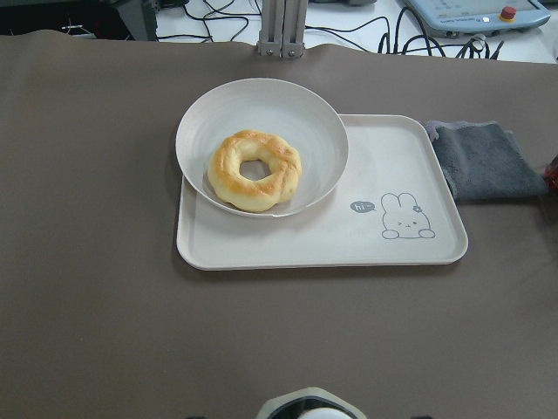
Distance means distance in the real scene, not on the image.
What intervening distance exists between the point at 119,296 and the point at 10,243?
12.9cm

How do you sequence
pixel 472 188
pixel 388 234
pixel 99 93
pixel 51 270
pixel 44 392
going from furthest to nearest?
1. pixel 99 93
2. pixel 472 188
3. pixel 388 234
4. pixel 51 270
5. pixel 44 392

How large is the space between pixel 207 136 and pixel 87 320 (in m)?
0.24

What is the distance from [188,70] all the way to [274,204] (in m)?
0.28

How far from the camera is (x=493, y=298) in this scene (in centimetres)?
40.8

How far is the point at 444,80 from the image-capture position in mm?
612

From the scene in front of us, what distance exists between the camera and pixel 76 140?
48.8cm

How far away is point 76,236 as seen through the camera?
41.2 centimetres

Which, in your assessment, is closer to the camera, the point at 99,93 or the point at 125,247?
the point at 125,247

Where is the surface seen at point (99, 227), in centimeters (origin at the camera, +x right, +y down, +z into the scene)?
(-18.6, 1.6, 42.1)

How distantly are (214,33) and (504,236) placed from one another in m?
0.66

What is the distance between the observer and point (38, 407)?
32.2cm

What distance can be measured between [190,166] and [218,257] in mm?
116

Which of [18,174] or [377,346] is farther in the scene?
[18,174]

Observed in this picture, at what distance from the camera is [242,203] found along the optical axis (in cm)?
42.3

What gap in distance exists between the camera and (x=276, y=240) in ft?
1.40

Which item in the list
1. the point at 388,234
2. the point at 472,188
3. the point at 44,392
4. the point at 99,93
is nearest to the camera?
the point at 44,392

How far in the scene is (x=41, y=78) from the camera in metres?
0.55

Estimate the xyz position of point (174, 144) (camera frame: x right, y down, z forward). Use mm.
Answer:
(-128, -82, 496)

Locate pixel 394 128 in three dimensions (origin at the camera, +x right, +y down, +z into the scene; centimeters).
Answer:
(15.2, -11.0, 53.7)

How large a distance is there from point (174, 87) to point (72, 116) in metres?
0.14

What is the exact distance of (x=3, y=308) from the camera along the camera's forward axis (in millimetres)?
365
